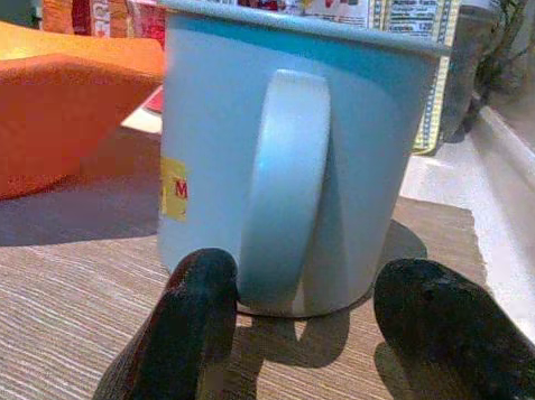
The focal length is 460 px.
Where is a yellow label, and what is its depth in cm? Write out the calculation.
Pixel: (173, 173)
Edges: (174, 159), (174, 219)
Span in pixels = 219 - 159 = 60 px
Physical span ~ 1.7 cm
Depth = focal length * physical span / span in pixels = 460 * 1.7 / 60 = 13.0 cm
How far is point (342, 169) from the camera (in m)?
0.111
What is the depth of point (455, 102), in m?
0.425
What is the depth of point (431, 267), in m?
0.099
